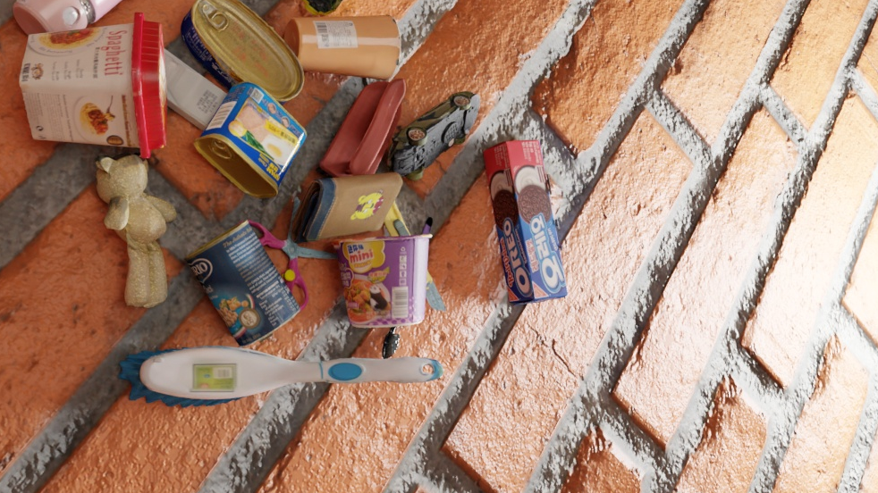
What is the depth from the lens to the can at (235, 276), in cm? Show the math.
Edges: (215, 238), (271, 333)
Real size parallel to the image plane ≈ 11.4 cm
Size in the image = sqrt((271 - 215)^2 + (333 - 238)^2) = 110 px
Focal length ≈ 820 px
Distance = focal length * real size / size in the image = 820 * 11.4 / 110 = 85.0 cm
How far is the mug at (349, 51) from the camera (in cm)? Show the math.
Edges: (286, 43), (401, 43)
Real size parallel to the image plane ≈ 13.4 cm
Size in the image = 401 - 286 = 115 px
Distance = focal length * real size / size in the image = 820 * 13.4 / 115 = 95.5 cm
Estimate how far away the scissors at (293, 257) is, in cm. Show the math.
Edges: (250, 220), (302, 308)
Real size parallel to the image plane ≈ 11.4 cm
Size in the image = sqrt((302 - 250)^2 + (308 - 220)^2) = 102 px
Distance = focal length * real size / size in the image = 820 * 11.4 / 102 = 91.6 cm
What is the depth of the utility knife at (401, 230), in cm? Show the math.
Edges: (389, 209), (440, 311)
Real size parallel to the image plane ≈ 13.6 cm
Size in the image = sqrt((440 - 389)^2 + (311 - 209)^2) = 114 px
Distance = focal length * real size / size in the image = 820 * 13.6 / 114 = 97.8 cm
